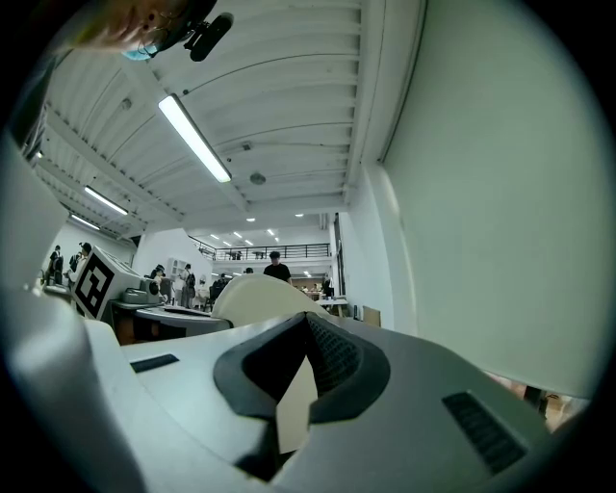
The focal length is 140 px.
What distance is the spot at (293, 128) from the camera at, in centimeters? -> 134.7cm
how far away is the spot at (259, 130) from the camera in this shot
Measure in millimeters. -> 1327mm
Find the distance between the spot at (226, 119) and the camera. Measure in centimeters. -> 113.1cm
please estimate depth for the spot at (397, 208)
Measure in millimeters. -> 1225mm
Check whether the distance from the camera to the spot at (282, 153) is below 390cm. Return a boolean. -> true
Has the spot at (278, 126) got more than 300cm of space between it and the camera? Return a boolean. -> false
